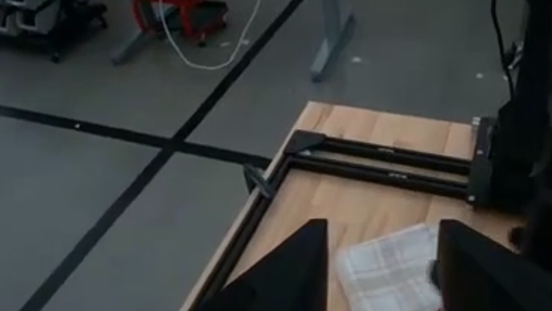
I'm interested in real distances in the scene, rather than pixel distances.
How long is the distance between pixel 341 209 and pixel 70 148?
2037mm

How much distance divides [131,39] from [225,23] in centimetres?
57.9

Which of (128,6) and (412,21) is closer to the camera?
(412,21)

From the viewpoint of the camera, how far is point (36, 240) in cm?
205.5

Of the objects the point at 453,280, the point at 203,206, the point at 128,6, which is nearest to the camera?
the point at 453,280

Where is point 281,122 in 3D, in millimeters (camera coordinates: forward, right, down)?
(2348, 37, -157)

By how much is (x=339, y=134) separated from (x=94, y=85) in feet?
7.608

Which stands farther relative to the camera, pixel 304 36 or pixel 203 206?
pixel 304 36

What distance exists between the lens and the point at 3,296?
187.1 cm

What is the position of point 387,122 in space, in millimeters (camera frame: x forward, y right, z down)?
(895, 213, -62)

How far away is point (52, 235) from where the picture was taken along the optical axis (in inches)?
81.13

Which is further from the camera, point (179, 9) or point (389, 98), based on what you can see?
point (179, 9)

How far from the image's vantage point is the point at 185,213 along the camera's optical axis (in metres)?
2.013

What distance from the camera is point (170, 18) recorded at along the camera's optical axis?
123.75 inches

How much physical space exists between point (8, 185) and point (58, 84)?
81.8cm

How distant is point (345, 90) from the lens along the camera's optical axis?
246.7 centimetres

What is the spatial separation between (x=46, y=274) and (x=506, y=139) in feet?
5.900

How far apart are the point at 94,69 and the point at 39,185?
966 millimetres

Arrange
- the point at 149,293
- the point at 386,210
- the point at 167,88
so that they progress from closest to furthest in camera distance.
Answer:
the point at 386,210 < the point at 149,293 < the point at 167,88

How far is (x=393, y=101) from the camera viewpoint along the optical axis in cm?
232.7

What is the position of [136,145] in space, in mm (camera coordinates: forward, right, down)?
(2409, -649, -48)

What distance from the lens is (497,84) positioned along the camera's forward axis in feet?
7.579

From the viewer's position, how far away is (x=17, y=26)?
3121mm
